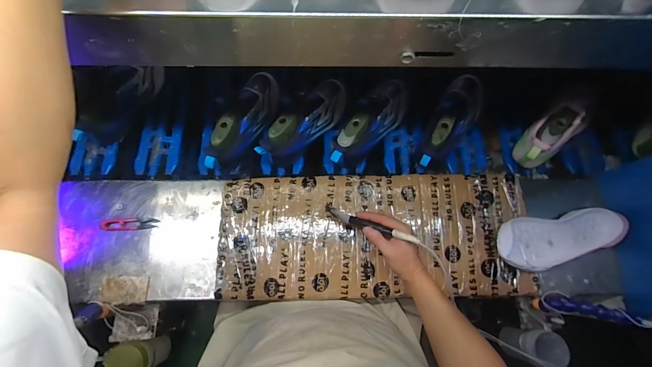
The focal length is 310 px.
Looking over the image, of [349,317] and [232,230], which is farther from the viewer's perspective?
[232,230]

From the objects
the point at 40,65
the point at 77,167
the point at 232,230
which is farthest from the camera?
the point at 77,167

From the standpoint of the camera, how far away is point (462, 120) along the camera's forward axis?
0.655 m

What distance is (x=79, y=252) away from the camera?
0.583 metres

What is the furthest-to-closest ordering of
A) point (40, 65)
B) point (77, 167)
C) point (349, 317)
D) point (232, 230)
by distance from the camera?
point (77, 167)
point (232, 230)
point (349, 317)
point (40, 65)

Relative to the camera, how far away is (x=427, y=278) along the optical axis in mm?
518

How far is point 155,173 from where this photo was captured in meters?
0.668

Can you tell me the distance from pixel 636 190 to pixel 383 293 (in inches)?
26.53

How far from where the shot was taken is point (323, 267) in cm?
58.5

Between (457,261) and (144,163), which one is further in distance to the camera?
(144,163)

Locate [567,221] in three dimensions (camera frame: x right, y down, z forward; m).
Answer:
(0.472, 0.075, 0.597)

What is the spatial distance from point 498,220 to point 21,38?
0.714m

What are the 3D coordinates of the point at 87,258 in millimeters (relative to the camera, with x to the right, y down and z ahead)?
(-453, 142, 581)

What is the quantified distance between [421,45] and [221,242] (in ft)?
1.561

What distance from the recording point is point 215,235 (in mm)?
601

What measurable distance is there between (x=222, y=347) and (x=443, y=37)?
1.989 feet

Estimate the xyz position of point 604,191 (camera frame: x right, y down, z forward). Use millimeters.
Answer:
(755, 21, 830)

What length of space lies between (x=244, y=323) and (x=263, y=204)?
0.762ft

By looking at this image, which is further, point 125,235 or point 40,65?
point 125,235

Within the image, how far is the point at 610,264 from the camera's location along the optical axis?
606 mm

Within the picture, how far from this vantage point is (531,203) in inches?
27.60

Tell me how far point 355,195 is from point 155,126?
479 mm

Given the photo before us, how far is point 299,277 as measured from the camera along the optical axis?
578mm
